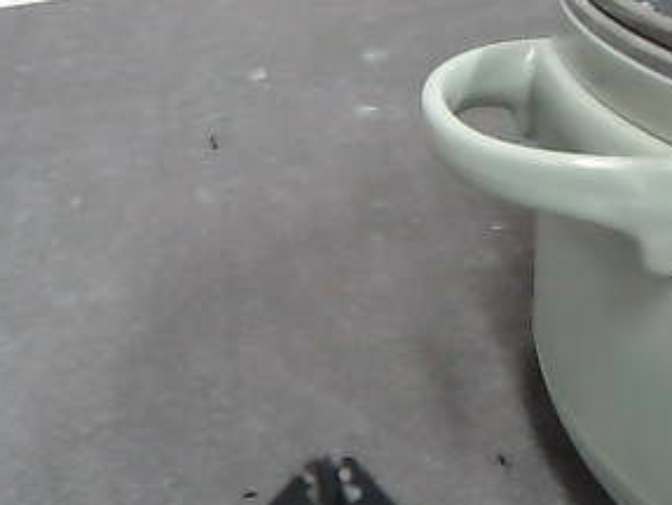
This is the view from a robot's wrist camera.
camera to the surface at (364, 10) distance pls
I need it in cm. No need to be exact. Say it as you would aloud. sixty-five centimetres
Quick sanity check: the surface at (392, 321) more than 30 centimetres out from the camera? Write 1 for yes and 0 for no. 1
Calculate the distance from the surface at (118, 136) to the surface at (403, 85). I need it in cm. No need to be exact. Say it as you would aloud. fifteen centimetres
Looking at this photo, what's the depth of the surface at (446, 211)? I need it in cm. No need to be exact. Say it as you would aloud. forty-three centimetres
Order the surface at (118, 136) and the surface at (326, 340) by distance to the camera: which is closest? the surface at (326, 340)
